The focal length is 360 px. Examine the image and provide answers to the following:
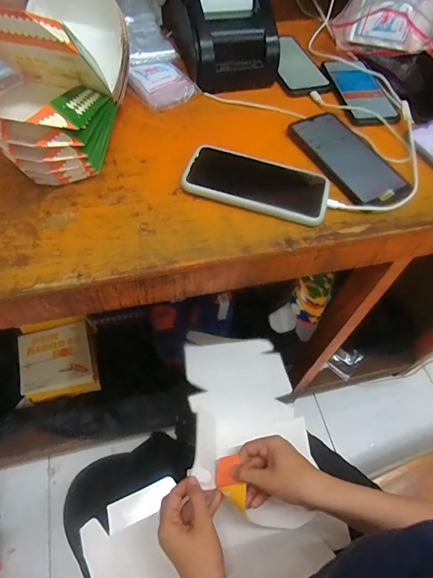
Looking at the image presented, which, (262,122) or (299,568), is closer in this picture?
(299,568)

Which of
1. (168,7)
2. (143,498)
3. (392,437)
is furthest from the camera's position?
(392,437)

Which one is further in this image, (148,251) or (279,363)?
(279,363)

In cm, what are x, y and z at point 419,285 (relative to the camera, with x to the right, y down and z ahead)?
(61.7, -1.0, 110.8)

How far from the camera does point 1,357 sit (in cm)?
104.1

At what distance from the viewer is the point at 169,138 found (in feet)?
1.630

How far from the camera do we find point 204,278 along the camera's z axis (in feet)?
1.361

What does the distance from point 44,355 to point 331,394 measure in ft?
2.826

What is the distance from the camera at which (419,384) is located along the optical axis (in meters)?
1.201

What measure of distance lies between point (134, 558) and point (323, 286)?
78.0cm

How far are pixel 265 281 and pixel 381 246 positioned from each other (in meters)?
0.149

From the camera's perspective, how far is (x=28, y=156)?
0.385 meters

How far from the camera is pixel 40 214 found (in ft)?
1.338

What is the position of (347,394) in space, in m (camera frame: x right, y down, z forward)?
(0.418, 0.338, 1.167)

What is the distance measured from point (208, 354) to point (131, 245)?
0.301m

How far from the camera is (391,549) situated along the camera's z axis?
0.894 feet

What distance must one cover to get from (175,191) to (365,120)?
0.316 m

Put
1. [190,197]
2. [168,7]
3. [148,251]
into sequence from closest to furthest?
1. [148,251]
2. [190,197]
3. [168,7]

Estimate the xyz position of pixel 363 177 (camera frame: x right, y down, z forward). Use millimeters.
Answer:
(186, -142, 461)

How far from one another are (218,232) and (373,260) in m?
0.214

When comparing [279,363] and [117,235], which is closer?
[117,235]

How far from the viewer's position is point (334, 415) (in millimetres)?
1147

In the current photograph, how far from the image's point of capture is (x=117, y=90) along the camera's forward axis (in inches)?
18.37
